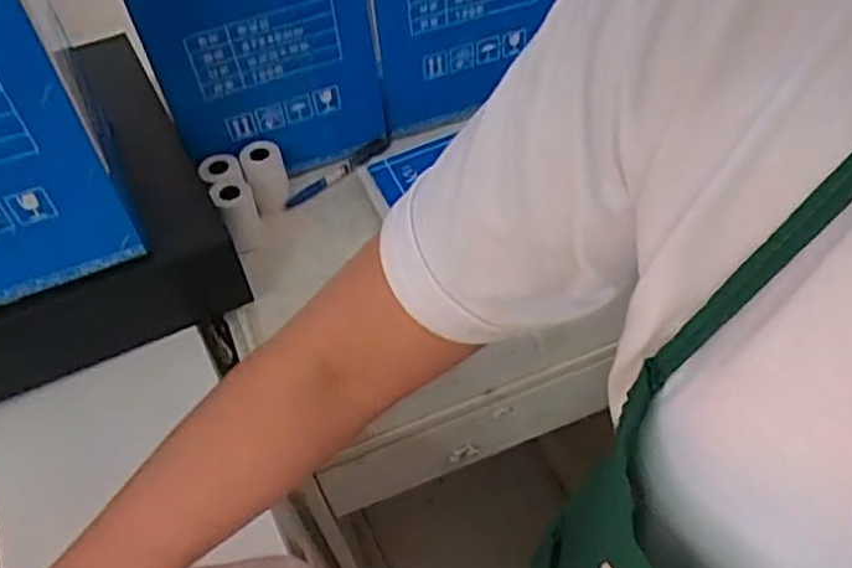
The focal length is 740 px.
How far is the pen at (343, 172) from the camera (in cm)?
71.9
